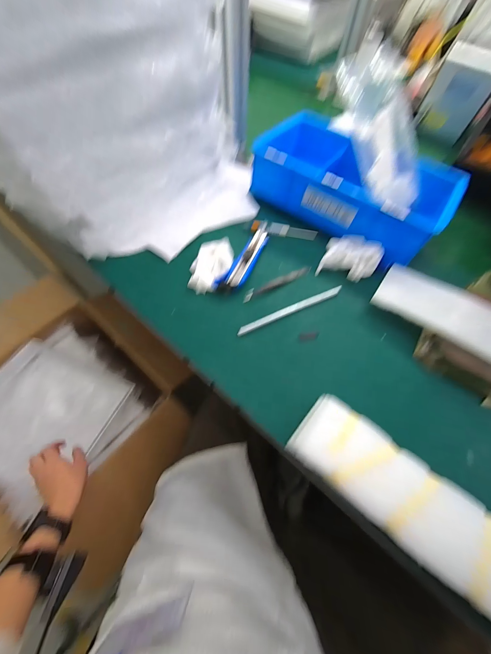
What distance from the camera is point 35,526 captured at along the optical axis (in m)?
0.398

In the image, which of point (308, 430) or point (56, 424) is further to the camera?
point (56, 424)

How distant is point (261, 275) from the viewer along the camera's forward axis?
0.440 m

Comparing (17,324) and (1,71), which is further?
(17,324)

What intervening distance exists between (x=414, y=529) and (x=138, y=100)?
610 mm

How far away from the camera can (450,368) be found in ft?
1.066

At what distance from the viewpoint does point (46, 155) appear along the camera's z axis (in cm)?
31.2

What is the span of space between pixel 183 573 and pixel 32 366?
60.4 cm

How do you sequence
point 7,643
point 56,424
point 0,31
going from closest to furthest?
point 0,31, point 7,643, point 56,424

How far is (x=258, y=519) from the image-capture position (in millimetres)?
421

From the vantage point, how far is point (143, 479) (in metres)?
0.642

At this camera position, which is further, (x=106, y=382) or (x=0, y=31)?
(x=106, y=382)

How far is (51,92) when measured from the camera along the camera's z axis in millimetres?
281

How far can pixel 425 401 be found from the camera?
36.1 centimetres

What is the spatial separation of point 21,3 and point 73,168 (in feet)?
0.457

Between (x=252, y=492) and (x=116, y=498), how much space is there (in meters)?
0.385

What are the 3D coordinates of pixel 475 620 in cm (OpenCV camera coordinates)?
(24.0, 30.5, 26.4)

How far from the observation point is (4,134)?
27.6 centimetres

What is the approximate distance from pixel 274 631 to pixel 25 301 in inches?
35.92

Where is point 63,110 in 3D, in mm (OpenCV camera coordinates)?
(-213, -253, 297)

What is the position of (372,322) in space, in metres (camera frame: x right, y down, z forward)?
(0.199, -0.008, 0.399)

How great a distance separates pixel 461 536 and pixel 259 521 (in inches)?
10.85

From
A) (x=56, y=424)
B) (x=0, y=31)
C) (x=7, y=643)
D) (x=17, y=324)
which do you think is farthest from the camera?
(x=17, y=324)
